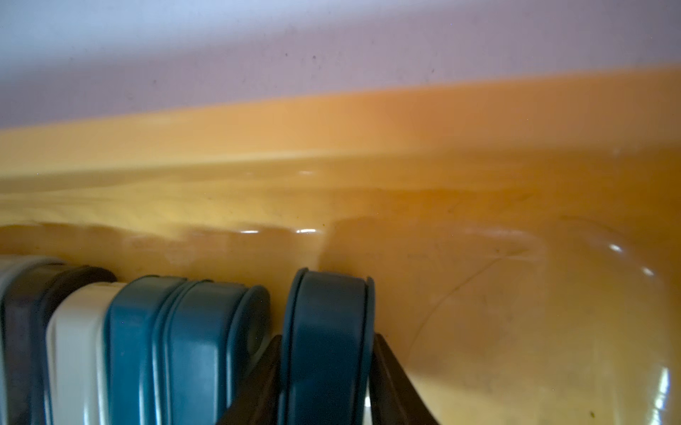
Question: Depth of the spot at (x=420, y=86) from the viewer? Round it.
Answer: approx. 0.09 metres

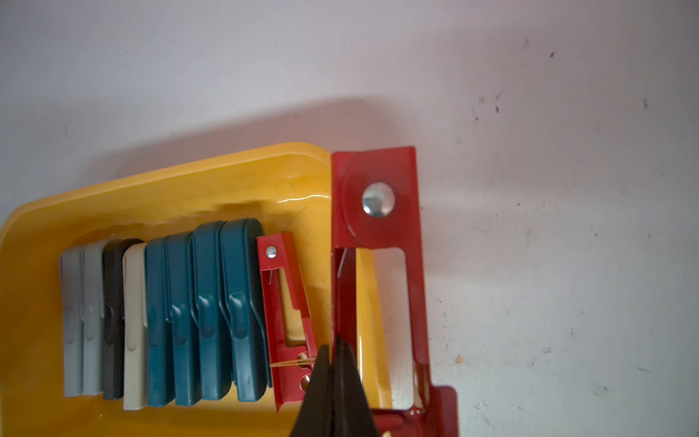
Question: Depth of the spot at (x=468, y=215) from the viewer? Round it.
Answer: approx. 0.20 metres

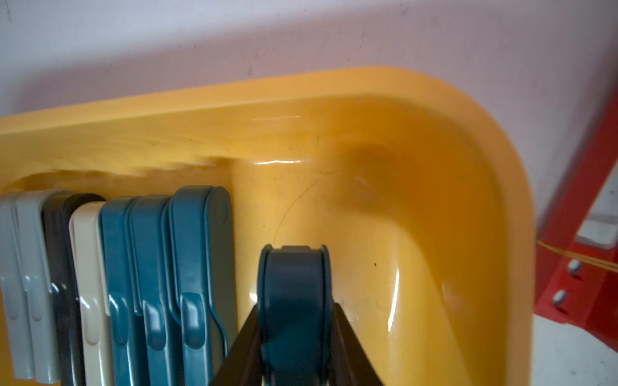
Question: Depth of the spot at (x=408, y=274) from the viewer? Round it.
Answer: approx. 0.14 metres

